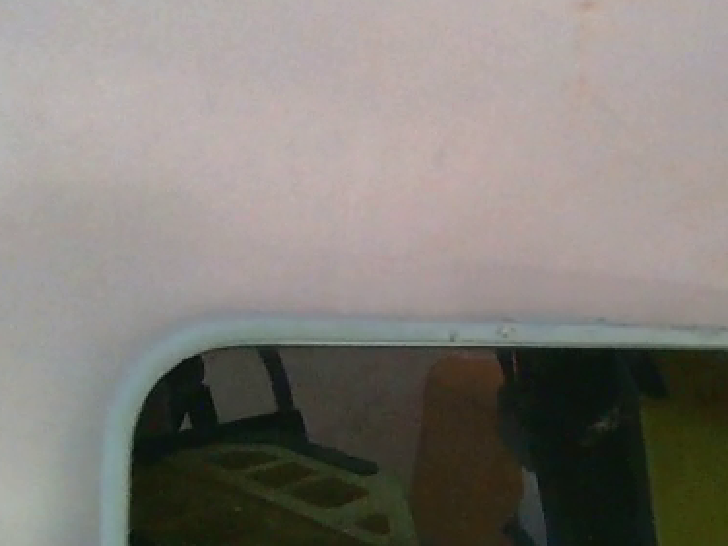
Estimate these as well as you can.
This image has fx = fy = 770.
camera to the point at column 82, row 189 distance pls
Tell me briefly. The point at column 82, row 189 sits 0.087m from the camera.
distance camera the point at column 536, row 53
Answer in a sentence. Judging by eye, the point at column 536, row 53 is 0.106m from the camera.
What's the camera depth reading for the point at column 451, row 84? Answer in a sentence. The point at column 451, row 84 has a depth from the camera of 0.102m.
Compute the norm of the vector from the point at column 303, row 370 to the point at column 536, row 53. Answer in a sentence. Between the point at column 303, row 370 and the point at column 536, row 53, the distance is 0.054m.
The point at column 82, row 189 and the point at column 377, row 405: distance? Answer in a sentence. The distance separating the point at column 82, row 189 and the point at column 377, row 405 is roughly 0.042m.
